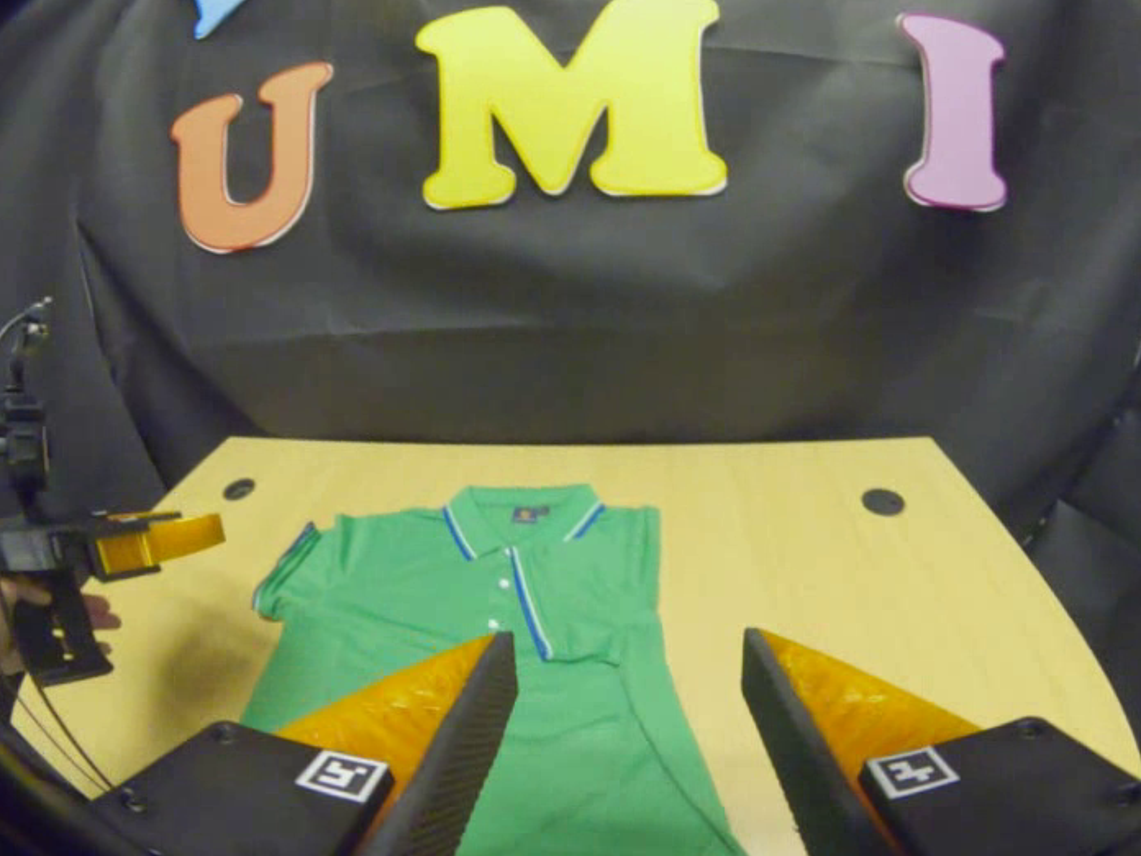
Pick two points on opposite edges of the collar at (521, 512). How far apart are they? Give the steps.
Actual size ≈ 17.2 cm
Opposite edges: (449, 526), (599, 499)
Apparent size = √((599 - 449)² + (526 - 499)²) = 152 px
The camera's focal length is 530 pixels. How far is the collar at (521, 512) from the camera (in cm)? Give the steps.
Depth = focal length · actual size / apparent size = 530 · 17.2 / 152 = 60.0 cm
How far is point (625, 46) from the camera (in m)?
0.454
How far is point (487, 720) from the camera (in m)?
0.108
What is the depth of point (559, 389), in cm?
67.3
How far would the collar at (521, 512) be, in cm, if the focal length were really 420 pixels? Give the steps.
Depth = focal length · actual size / apparent size = 420 · 17.2 / 152 = 47.5 cm
